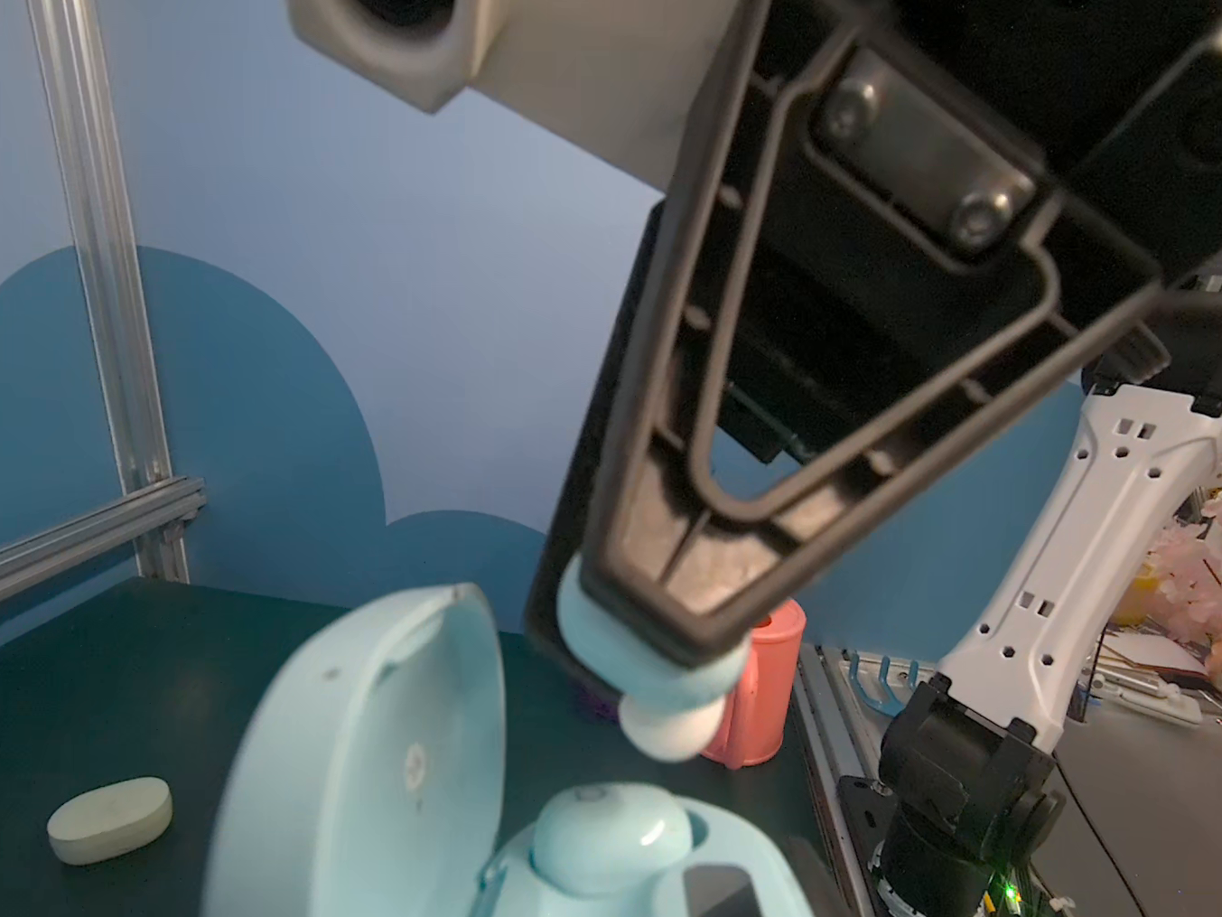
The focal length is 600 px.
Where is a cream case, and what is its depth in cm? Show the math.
Pixel: (108, 817)
Edge pixels: (100, 787), (122, 855)
Span in pixels = √((122 - 100)² + (855 - 787)²) = 71 px
Actual span ≈ 4.4 cm
Distance from the camera = focal length × actual span / span in pixels = 600 × 4.4 / 71 = 37.2 cm
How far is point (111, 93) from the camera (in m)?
0.536
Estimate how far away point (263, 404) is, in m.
0.636
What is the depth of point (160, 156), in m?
0.554
